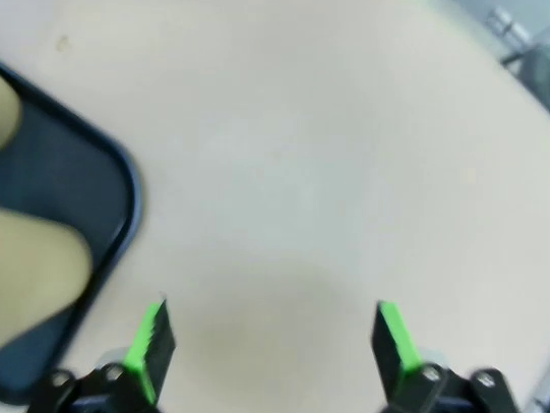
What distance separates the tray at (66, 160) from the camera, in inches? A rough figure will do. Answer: roughly 10 in
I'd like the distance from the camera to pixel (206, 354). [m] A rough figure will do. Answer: roughly 0.27 m
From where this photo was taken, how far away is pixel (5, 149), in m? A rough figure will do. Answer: roughly 0.26 m
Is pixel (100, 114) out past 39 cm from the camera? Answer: no
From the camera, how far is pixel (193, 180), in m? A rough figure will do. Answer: roughly 0.28 m
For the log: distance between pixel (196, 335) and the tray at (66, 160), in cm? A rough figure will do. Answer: roughly 17 cm
